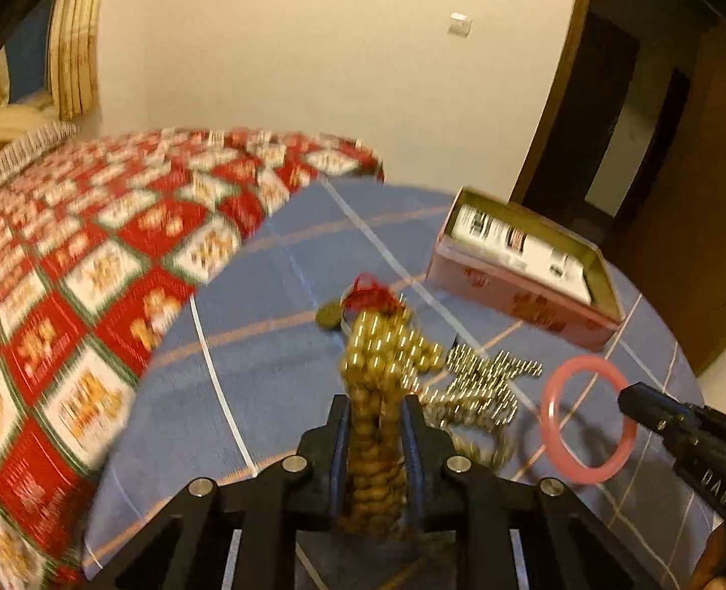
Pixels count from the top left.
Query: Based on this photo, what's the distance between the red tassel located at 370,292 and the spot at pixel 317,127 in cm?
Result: approximately 143.0 centimeters
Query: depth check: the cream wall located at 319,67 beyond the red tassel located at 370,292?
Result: yes
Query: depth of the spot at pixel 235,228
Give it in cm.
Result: approximately 30.2 centimeters
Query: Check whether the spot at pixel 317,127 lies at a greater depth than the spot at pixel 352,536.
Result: yes
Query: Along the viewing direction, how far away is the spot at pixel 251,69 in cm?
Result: approximately 121.9 centimeters
